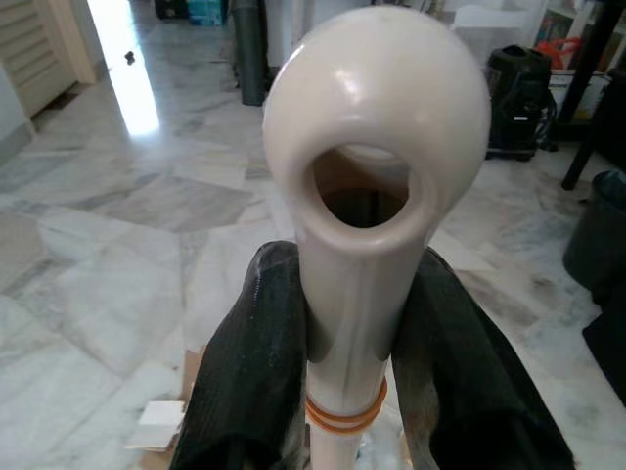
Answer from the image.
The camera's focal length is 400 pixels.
- Depth reading at the surface at (x=551, y=323)?
- Approx. 1006 millimeters.
- Find the distance between the surface at (x=166, y=270) and the surface at (x=18, y=443).
- Approx. 482 millimeters.
- The surface at (x=18, y=443): more than 1100 millimeters from the lens or not? (Y/N)
- N.
- The surface at (x=328, y=238) — depth?
- Approx. 61 millimeters.
- Report the depth difference of the surface at (x=166, y=270) with respect to the surface at (x=275, y=286).
- Approx. 1043 millimeters.
- From where this photo was taken, how far away is the surface at (x=47, y=455)?
- Approx. 764 millimeters.
- Determine whether the surface at (x=165, y=423) is positioned at a distance of less than 500 millimeters from the camera. (Y/N)
- N.
- Find the distance between the surface at (x=328, y=238) and the surface at (x=165, y=423).
- Approx. 862 millimeters.
